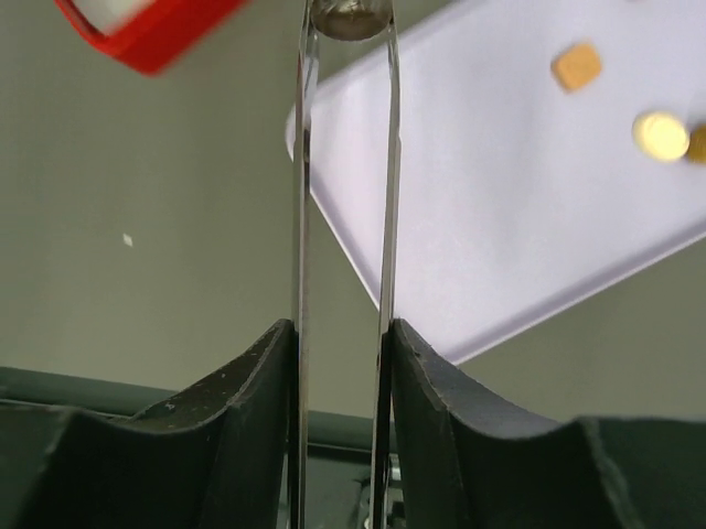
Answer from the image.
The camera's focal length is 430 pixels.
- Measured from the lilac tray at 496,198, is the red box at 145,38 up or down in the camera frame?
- Up
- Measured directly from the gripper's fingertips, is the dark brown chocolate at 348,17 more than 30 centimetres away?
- No
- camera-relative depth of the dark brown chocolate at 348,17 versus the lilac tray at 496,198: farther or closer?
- Closer
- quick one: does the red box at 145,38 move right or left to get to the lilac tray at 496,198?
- Right
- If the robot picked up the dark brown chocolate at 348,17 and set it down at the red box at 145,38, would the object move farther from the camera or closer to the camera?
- Farther
